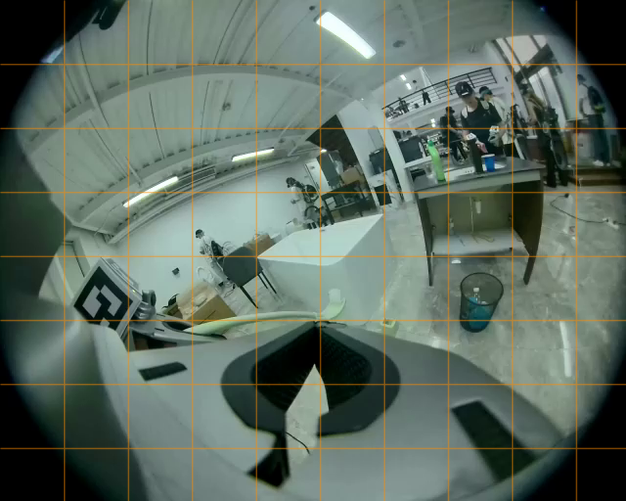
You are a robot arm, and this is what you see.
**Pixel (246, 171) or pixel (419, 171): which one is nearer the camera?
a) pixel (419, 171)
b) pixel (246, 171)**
a

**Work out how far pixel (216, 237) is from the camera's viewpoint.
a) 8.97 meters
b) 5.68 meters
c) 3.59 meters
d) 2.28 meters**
c

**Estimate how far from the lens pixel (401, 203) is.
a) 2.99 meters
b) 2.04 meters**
a

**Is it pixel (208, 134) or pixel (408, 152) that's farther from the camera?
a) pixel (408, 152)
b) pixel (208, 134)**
a

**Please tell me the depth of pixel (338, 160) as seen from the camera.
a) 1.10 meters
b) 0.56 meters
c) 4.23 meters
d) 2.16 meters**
c

